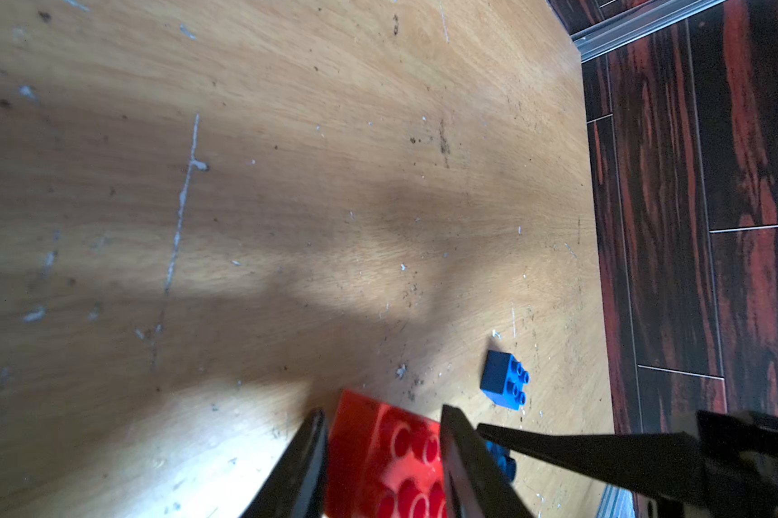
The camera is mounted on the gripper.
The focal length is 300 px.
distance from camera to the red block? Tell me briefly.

Looks like 8.8 centimeters.

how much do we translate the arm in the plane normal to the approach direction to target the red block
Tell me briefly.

Just 0.2 centimeters right and 0.7 centimeters down.

